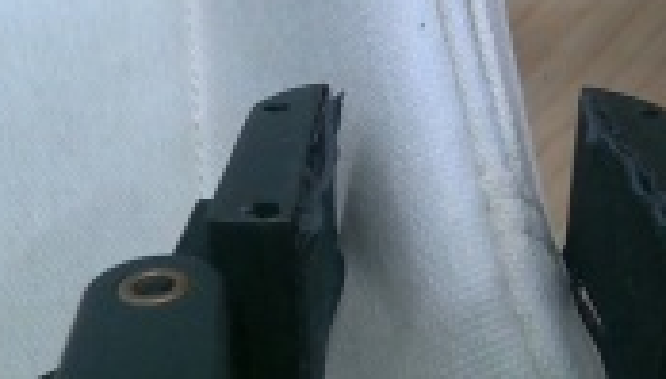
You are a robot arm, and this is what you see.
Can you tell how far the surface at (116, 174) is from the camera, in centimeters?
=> About 17.0 cm.
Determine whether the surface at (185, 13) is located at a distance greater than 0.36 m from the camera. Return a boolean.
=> false
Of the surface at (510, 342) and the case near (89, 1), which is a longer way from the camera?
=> The case near (89, 1) lies farther out.
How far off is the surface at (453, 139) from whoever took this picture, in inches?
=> 4.1 in from the camera.
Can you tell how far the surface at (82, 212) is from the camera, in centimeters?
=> 16.6 cm from the camera.
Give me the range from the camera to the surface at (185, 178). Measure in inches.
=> It's roughly 6.7 in from the lens.
